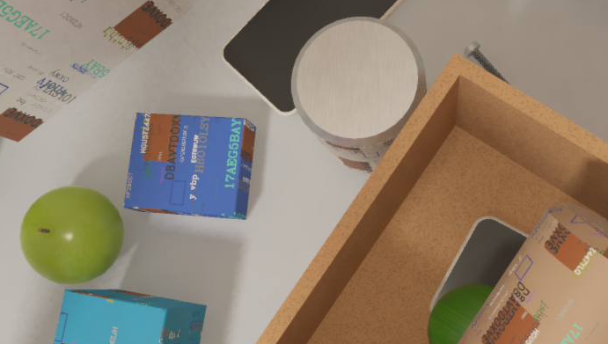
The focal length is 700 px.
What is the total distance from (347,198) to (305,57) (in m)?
0.13

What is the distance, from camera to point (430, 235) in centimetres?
46.5

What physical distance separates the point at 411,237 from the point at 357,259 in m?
0.05

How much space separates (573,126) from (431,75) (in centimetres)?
15.3

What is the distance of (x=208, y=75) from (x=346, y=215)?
204mm

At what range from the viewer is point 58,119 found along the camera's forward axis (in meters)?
0.53

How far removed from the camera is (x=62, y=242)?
452 mm

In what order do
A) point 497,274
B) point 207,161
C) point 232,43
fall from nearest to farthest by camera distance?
point 497,274 → point 207,161 → point 232,43

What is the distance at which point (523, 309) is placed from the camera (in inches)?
11.80

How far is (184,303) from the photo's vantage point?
0.47 metres

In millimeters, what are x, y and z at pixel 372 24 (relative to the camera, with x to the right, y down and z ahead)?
(37, -81, 383)

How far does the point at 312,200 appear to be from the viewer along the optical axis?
0.49 metres

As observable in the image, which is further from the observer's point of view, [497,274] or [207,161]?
[207,161]

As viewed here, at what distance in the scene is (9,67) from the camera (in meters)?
0.46

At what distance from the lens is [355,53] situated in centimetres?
38.3

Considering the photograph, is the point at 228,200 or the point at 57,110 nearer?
the point at 228,200

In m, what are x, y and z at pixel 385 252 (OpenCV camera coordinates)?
(0.055, 0.053, 0.469)
